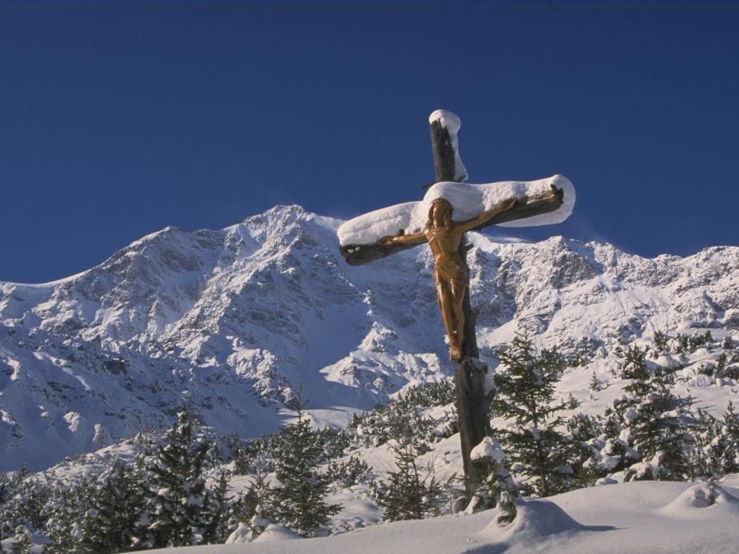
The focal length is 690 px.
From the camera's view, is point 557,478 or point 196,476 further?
point 196,476

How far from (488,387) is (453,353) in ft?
1.16

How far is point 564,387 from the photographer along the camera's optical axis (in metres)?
37.1

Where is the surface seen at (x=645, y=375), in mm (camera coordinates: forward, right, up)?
(14418, 5664, -2024)

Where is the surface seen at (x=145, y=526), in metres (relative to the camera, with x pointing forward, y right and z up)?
(14.40, -4.70, -5.23)

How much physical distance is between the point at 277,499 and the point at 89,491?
1312cm

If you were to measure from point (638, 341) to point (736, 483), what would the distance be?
52.7 m

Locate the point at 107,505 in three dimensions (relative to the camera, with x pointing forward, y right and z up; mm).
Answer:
(15773, -6025, -5264)

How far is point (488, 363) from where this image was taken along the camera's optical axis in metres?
5.18

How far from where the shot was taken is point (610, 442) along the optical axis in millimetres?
16758

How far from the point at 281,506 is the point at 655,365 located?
35.3ft

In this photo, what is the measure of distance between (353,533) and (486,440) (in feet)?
4.22

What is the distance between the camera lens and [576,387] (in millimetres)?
36307

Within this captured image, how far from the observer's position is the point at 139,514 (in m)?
15.5

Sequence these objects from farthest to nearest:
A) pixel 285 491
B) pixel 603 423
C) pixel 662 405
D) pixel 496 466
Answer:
pixel 603 423, pixel 285 491, pixel 662 405, pixel 496 466

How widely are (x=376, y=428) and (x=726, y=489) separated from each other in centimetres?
4941

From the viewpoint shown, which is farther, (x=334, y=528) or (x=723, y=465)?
(x=334, y=528)

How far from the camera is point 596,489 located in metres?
4.41

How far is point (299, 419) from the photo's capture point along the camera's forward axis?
17.2m

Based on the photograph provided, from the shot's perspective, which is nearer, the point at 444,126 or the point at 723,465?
the point at 444,126

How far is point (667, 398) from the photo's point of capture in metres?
14.1

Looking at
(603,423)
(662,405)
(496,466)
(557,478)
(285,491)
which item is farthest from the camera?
(603,423)

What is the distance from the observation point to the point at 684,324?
60.2 meters
